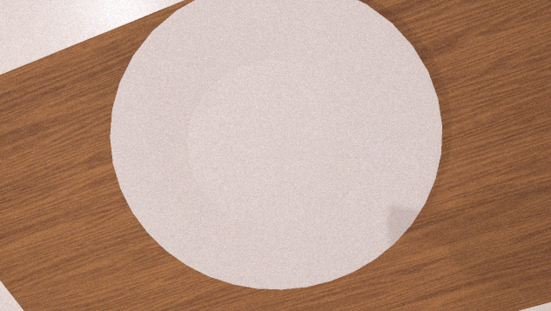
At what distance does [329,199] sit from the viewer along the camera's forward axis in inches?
12.24

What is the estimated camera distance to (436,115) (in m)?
0.267

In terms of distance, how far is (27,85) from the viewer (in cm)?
28.0

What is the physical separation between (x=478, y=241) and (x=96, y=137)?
1.086 feet

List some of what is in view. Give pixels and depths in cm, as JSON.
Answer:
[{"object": "plate", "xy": [276, 135], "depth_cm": 29.0}]

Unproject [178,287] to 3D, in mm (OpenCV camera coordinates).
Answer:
(-89, 121, 350)

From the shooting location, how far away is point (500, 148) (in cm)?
29.8

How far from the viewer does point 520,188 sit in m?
0.311

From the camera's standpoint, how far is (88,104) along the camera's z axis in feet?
0.937

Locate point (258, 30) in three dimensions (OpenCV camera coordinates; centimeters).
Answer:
(-1.1, -8.5, 25.4)

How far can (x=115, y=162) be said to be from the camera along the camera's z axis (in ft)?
0.922

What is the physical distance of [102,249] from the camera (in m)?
0.335

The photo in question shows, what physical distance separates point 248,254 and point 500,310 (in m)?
0.249
